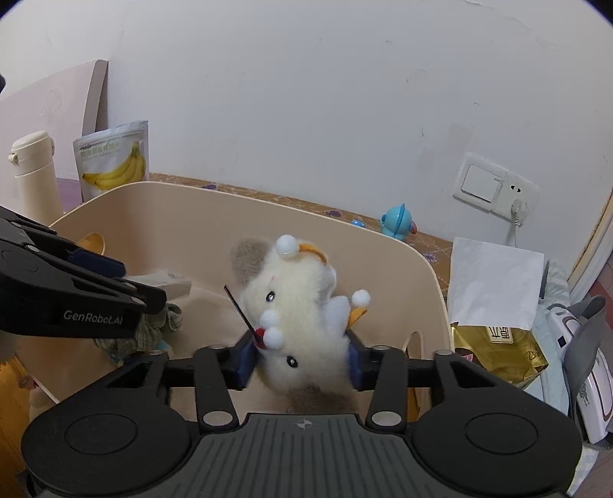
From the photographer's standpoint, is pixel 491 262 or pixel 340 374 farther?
pixel 491 262

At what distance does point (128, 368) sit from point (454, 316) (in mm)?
240

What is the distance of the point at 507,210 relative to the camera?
1.434 feet

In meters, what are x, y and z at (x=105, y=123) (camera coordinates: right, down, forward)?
(-0.484, -0.356, 0.503)

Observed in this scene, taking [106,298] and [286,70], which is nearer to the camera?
[106,298]

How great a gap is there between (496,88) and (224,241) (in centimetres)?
48.7

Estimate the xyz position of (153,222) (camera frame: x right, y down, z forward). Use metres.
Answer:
(-0.156, -0.048, 0.265)

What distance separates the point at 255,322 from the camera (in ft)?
0.397

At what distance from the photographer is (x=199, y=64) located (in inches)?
16.06

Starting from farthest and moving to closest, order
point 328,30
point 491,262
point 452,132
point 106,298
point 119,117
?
point 119,117 → point 452,132 → point 328,30 → point 491,262 → point 106,298

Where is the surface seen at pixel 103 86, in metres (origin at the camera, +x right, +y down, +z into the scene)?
(-0.475, -0.433, 0.446)

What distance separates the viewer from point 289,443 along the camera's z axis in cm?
5.0

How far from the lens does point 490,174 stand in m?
0.411

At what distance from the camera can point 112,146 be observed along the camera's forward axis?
0.323 m

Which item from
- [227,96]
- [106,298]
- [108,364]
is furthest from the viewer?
[227,96]

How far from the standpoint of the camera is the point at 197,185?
526 mm

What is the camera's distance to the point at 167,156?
21.10 inches

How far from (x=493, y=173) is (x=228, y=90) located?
19.68 inches

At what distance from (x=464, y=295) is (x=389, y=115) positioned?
330mm

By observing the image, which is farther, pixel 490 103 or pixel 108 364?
pixel 490 103

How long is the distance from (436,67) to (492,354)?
1.391ft

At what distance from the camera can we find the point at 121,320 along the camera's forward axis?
106 mm

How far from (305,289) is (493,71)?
0.498m
